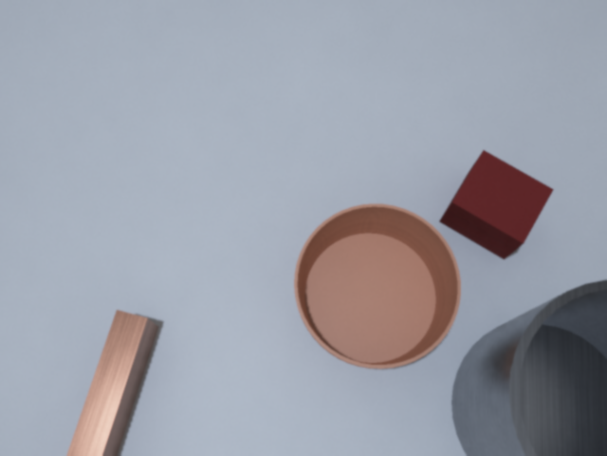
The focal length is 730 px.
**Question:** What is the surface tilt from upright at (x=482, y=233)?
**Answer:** 0 deg

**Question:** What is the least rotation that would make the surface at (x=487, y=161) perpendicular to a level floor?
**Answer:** 90 deg

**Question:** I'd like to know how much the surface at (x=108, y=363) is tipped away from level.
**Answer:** 0 deg

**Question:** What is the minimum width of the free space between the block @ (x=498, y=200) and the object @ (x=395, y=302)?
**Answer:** 1.4cm

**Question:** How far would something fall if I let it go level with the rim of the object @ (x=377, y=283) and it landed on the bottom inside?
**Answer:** 2.8cm

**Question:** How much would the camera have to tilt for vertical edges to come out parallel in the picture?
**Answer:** 74 deg

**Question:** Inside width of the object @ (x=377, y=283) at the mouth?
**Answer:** 6.2cm

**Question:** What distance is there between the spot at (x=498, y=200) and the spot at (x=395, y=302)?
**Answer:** 5.9cm

